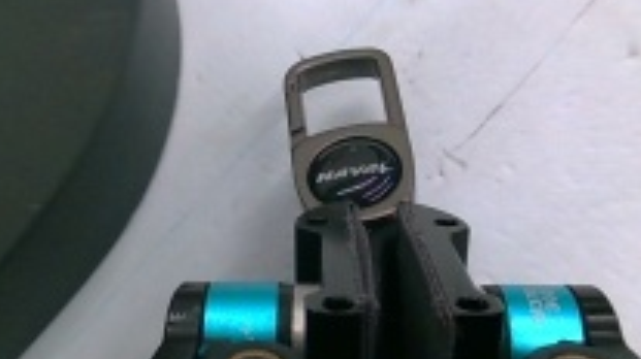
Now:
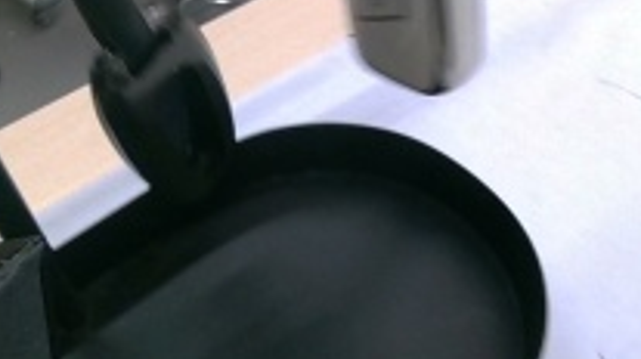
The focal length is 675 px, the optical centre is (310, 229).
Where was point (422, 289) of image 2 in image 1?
out of view
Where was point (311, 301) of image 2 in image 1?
out of view
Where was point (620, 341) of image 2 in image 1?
[340, 27]
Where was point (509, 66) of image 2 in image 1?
out of view
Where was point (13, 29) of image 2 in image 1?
out of view
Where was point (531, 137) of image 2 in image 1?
out of view
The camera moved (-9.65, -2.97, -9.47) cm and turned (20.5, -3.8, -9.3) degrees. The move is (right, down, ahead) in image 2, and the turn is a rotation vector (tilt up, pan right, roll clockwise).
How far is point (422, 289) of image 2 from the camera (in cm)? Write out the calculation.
Same point in image 1: out of view, so can't triangulate
Depth by eye ≈ 26.6 cm
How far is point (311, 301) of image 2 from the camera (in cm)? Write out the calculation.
Same point in image 1: out of view, so can't triangulate
Depth by eye ≈ 26.5 cm
